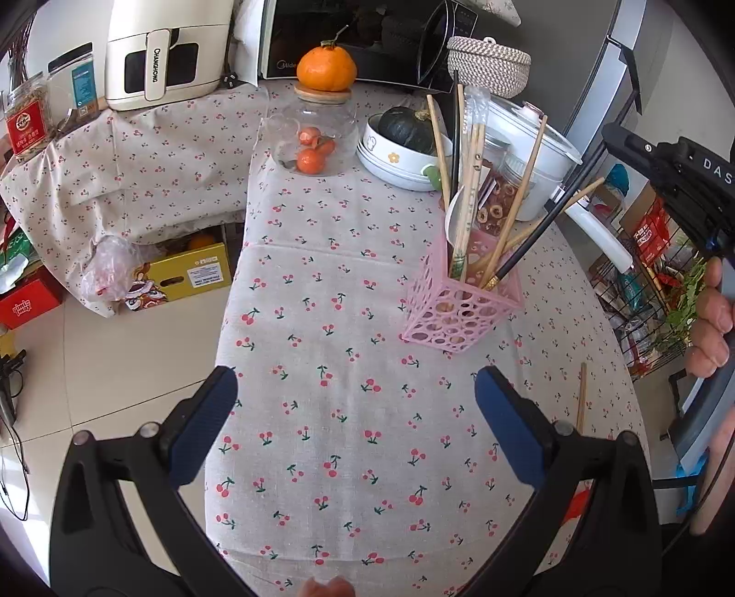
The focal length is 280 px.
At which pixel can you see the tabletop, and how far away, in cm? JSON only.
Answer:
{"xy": [349, 413], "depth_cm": 21.5}

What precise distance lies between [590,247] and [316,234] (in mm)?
1805

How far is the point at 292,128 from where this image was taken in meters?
0.328

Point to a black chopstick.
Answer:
(547, 221)

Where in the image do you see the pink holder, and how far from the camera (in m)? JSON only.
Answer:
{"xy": [464, 312], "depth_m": 0.221}

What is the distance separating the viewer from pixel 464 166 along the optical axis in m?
0.179

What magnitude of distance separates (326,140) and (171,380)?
53.3 centimetres

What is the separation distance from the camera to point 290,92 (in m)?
0.421

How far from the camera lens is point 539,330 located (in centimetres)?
31.3

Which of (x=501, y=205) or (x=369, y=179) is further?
(x=369, y=179)

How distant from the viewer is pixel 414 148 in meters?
0.377

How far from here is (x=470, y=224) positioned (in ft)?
0.627

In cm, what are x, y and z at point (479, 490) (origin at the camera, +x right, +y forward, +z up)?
(11.1, 18.5, -17.9)

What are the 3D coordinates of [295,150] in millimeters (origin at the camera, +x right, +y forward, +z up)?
(-86, 366, 199)

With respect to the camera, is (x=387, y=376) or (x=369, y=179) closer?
(x=387, y=376)

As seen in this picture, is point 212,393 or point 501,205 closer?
point 212,393

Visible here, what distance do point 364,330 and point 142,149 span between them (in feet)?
1.500

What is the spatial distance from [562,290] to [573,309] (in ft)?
0.125

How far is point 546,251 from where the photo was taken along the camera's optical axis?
16.85 inches

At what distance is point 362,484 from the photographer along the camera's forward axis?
18.0cm
